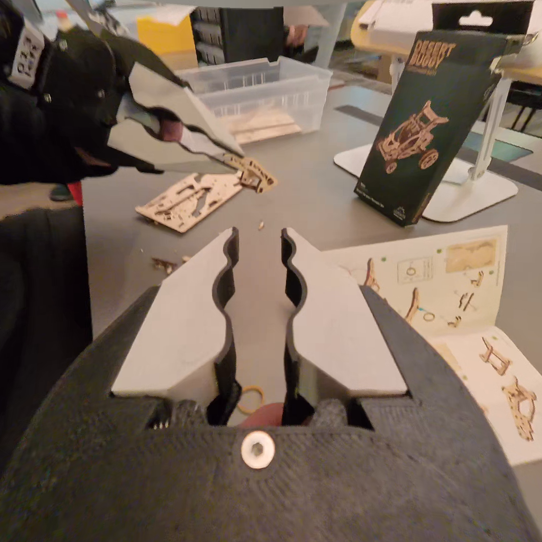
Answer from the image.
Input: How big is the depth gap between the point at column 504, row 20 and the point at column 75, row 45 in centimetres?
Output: Around 4.0 centimeters deeper.
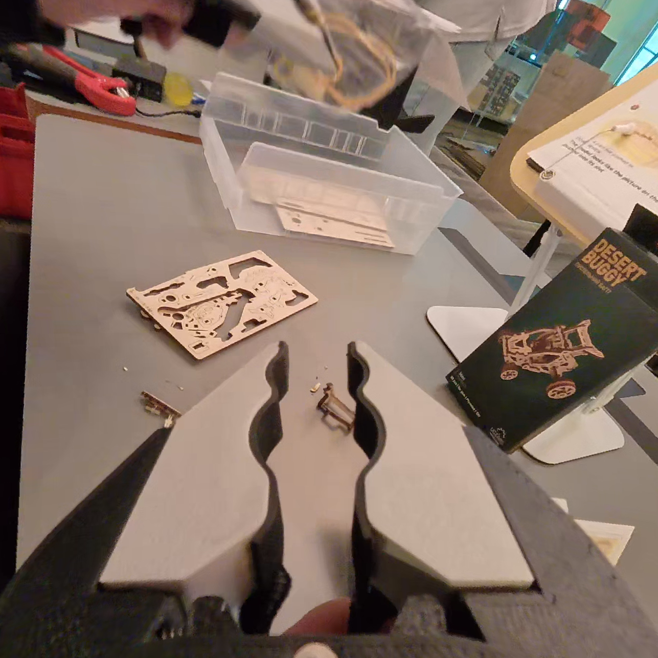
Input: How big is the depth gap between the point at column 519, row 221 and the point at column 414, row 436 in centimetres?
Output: Around 327.4 centimeters deeper.
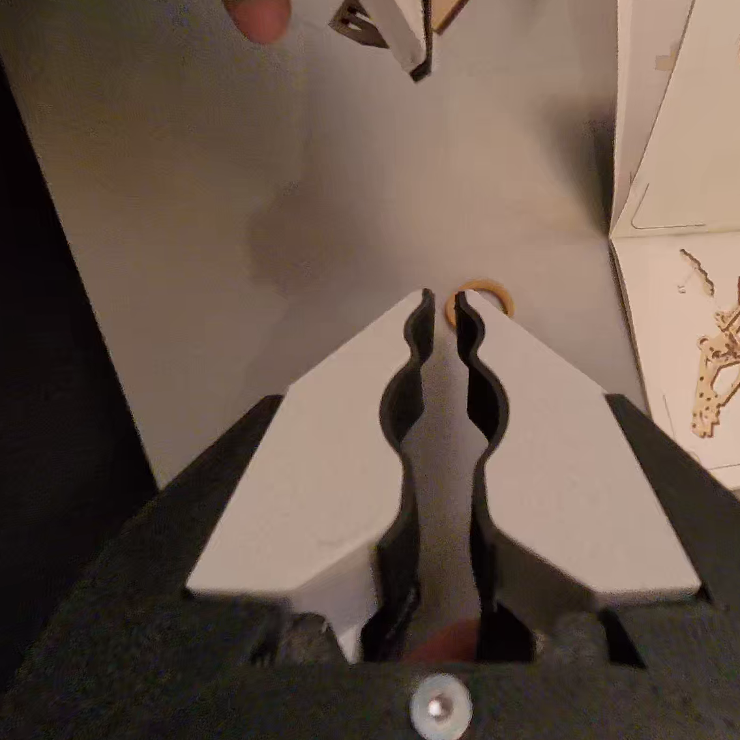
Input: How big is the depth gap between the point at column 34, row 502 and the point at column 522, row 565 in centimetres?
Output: Around 10.7 centimeters deeper.
